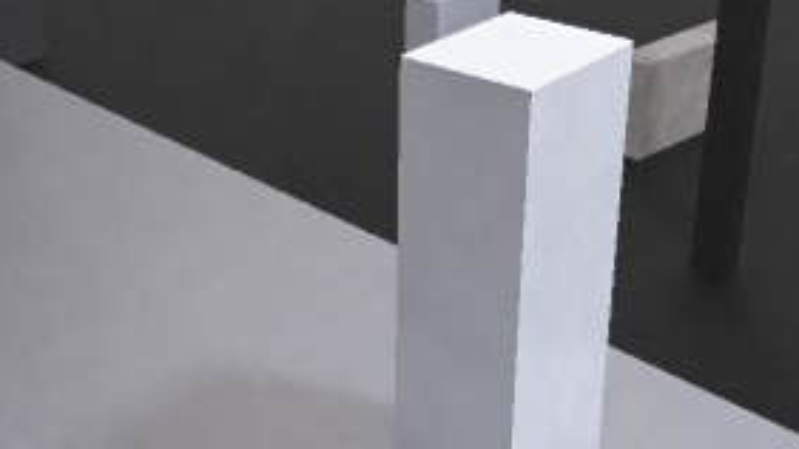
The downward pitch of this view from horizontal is 26 degrees.
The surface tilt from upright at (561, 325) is 0 degrees.
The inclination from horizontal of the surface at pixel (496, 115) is 90 degrees.
